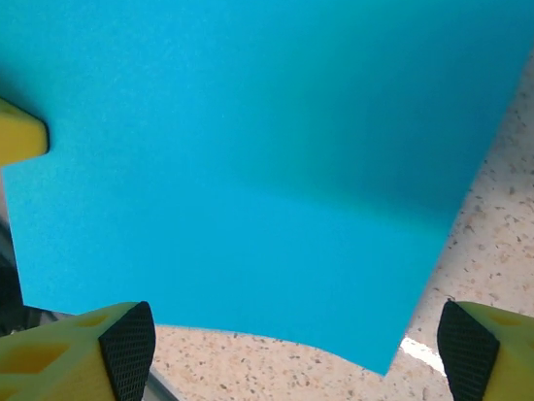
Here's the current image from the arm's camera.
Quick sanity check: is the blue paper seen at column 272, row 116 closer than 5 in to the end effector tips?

yes

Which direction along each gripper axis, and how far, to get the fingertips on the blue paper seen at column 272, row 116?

0.3 in to the left; 1.1 in up; 3.1 in forward

